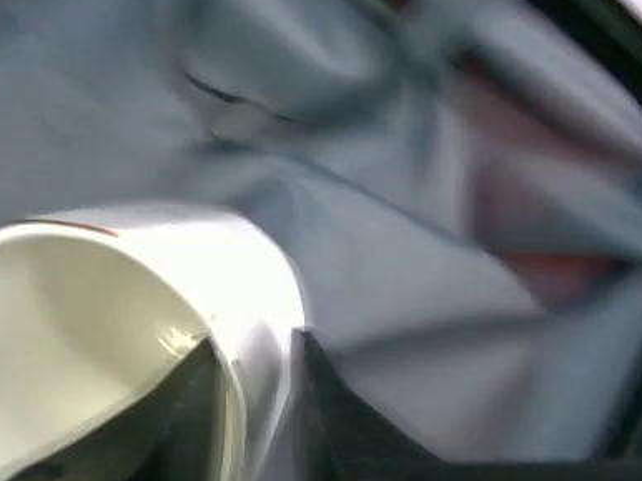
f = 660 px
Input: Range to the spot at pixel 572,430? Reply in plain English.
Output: The spot at pixel 572,430 has a depth from the camera of 22.6 cm.
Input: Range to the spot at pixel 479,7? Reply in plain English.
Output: The spot at pixel 479,7 has a depth from the camera of 28.5 cm.
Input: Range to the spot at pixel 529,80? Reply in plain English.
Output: The spot at pixel 529,80 has a depth from the camera of 29.4 cm.
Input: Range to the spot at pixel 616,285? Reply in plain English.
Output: The spot at pixel 616,285 has a depth from the camera of 26.9 cm.
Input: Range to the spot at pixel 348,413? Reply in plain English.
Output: The spot at pixel 348,413 has a depth from the camera of 9.7 cm.
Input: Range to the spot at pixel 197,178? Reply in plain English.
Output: The spot at pixel 197,178 has a depth from the camera of 29.9 cm.
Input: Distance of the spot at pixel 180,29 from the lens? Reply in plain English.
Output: In this image, the depth of the spot at pixel 180,29 is roughly 31.1 cm.
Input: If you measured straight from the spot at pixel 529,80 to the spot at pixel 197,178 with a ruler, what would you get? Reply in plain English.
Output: distance from the spot at pixel 529,80 to the spot at pixel 197,178 is roughly 15.3 cm
